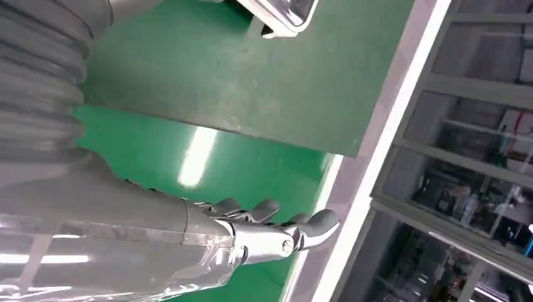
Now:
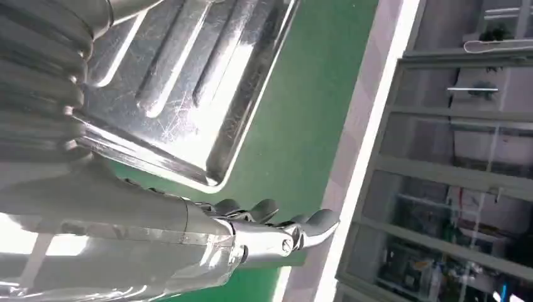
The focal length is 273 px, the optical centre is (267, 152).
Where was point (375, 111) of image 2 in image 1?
[432, 23]
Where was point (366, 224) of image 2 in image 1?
[407, 147]
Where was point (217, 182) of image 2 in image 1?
[302, 22]
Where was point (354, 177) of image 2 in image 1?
[398, 99]
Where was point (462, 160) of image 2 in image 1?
[532, 79]
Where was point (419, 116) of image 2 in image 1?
[486, 29]
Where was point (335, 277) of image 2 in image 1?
[370, 195]
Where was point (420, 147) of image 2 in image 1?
[480, 66]
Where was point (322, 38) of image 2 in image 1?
out of view
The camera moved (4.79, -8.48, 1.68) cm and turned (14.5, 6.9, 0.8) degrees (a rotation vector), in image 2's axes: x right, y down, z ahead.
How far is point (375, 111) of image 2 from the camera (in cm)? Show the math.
Same point in image 1: (432, 23)
Lens distortion: small
Without the rotation = (432, 23) rotated by (-14.5, -6.9, -0.8) degrees = (378, 103)
Parallax in y = 103 - 111 = -8 px, too small to triangulate
Depth by eye ≈ 263.9 cm
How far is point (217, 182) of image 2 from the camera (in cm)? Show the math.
Same point in image 1: (302, 22)
Lens distortion: small
Without the rotation = (302, 22) rotated by (-14.5, -6.9, -0.8) degrees = (266, 100)
Parallax in y = 100 - 182 = -82 px
Pixels from centre = 100 - 152 = -52 px
Depth = (focal length · move down - pixels from centre · move ahead) / parallax = (273 · (-8.48) - (-52) · 1.68) / (-82) = (-2315.04 - (-87.36)) / (-82) = -2227.68 / (-82) = 27.2 cm
